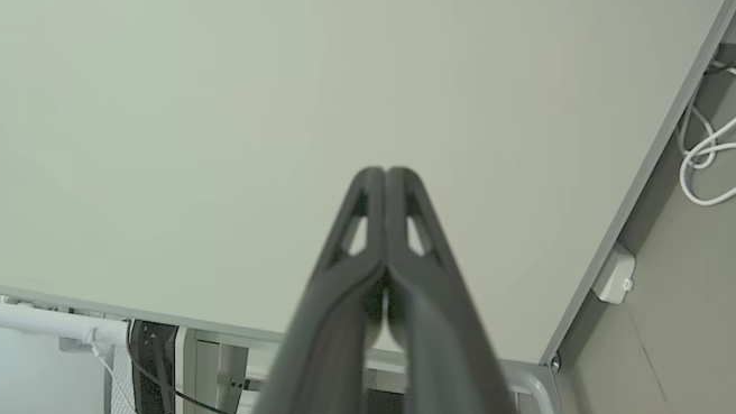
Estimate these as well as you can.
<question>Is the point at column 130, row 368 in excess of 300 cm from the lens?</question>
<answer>No</answer>
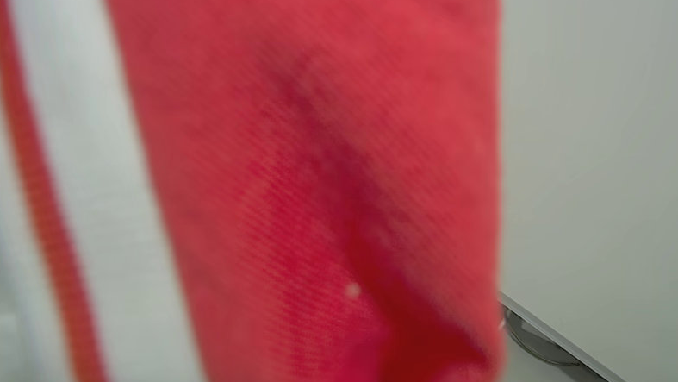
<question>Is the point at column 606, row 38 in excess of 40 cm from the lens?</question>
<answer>Yes</answer>
